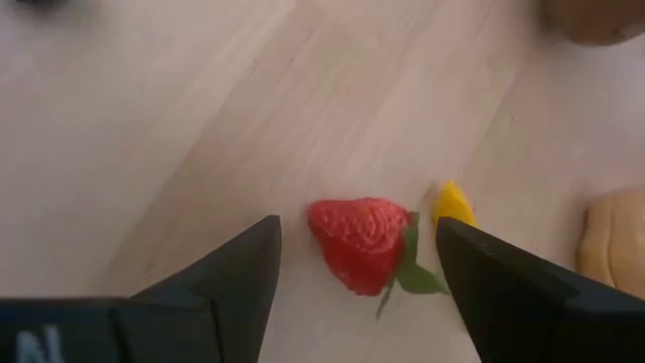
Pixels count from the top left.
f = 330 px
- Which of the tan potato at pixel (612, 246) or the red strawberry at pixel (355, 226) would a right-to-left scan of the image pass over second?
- the red strawberry
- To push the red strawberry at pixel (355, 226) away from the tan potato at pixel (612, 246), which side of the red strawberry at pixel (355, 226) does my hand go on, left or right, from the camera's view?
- right
